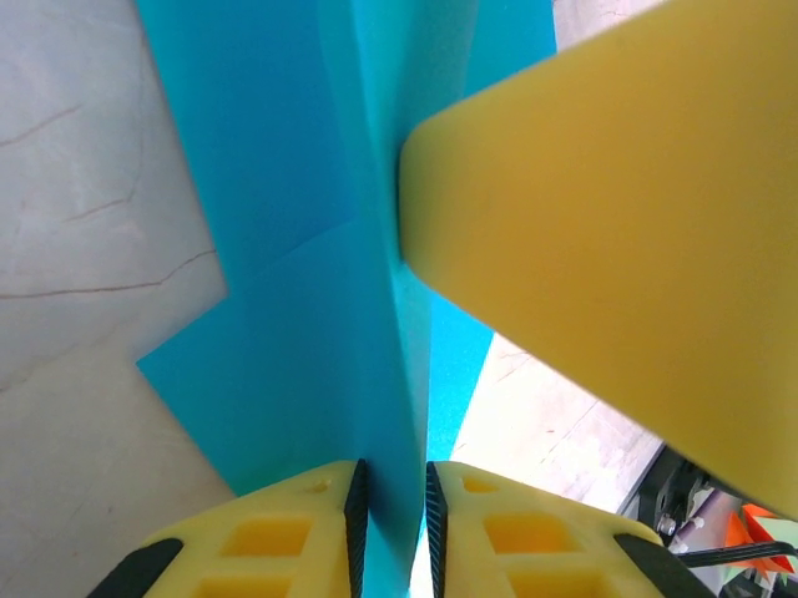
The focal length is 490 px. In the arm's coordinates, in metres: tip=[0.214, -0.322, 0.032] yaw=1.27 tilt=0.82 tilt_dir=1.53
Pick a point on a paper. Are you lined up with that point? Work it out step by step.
Paper: at (301, 249)
Where the gripper would land, going straight down: (396, 485)
Gap right in the image ≈ -0.013 m
Gap up in the image ≈ 0.046 m
Image right, in the arm's axes = (cos(yaw), sin(yaw)) = (cos(1.27), sin(1.27)) = (0.296, 0.955)
Image up, in the arm's axes = (-sin(yaw), cos(yaw)) = (-0.955, 0.296)
Move = gap right × image right + gap up × image up = -0.013 × (0.296, 0.955) + 0.046 × (-0.955, 0.296) = (-0.048, 0.001) m
New position = tip + move = (0.214, -0.322) + (-0.048, 0.001) = (0.166, -0.321) m
Length of the move = √((-0.048)² + 0.001²) = 0.048 m
Lined up (within 0.02 m)? 0.048 ≥ 0.02, so no
